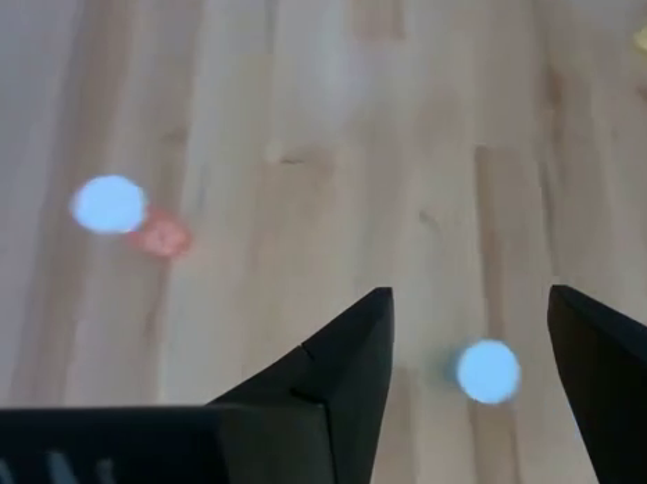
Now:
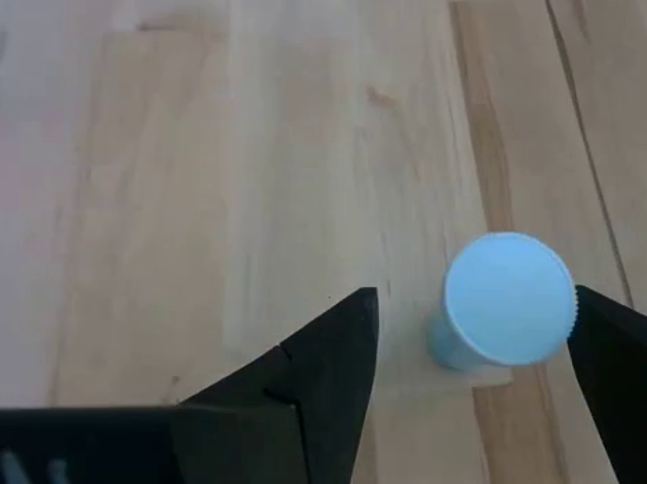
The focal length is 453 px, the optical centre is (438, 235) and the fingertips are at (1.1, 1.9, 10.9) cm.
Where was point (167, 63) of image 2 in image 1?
[300, 186]
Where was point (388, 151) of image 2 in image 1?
[430, 256]
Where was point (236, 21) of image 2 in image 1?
[341, 159]
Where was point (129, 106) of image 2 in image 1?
[279, 216]
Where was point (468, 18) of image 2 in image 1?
[485, 166]
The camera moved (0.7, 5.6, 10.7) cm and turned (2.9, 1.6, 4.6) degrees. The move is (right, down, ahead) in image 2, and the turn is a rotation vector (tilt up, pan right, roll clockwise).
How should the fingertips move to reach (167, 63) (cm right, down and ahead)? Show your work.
In image 1: (300, 186)
Lens distortion: small
Corrected for the turn = (300, 186) rotated by (-2.9, -1.6, -4.6) degrees = (284, 221)
Parallax in y = 221 - 63 = 158 px
Pixels from centre = 221 - 235 = -14 px
Depth = (focal length * move down - pixels from centre * move ahead) / parallax = (453 * 5.6 - (-14) * 10.7) / 158 = (2536.8 - (-149.8)) / 158 = 2686.6 / 158 = 17.0 cm
Right of the camera = (x - centre x) * depth / focal length = (167 - 438) * 17.0 / 453 = -10.2 cm
Down from the camera = (y - centre y) * depth / focal length = (63 - 235) * 17.0 / 453 = -6.5 cm
From the fingertips = (right, down, depth) - fingertips = (-10.2, -6.5, 17.0) - (1.1, 1.9, 10.9) = (-11.3, -8.4, 6.1) cm
If I closed now, would that point be between the fingertips? no
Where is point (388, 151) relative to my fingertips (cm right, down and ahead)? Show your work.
In image 1: (430, 256)
Lens distortion: small
Corrected for the turn = (430, 256) rotated by (-2.9, -1.6, -4.6) degrees = (420, 280)
Parallax in y = 280 - 151 = 129 px
Pixels from centre = 280 - 235 = 45 px
Depth = (focal length * move down - pixels from centre * move ahead) / parallax = (453 * 5.6 - 45 * 10.7) / 129 = (2536.8 - 481.5) / 129 = 2055.3 / 129 = 15.9 cm
Right of the camera = (x - centre x) * depth / focal length = (388 - 438) * 15.9 / 453 = -1.8 cm
Down from the camera = (y - centre y) * depth / focal length = (151 - 235) * 15.9 / 453 = -2.9 cm
From the fingertips = (right, down, depth) - fingertips = (-1.8, -2.9, 15.9) - (1.1, 1.9, 10.9) = (-2.9, -4.8, 5.0) cm
If I closed now, would that point be between the fingertips? no
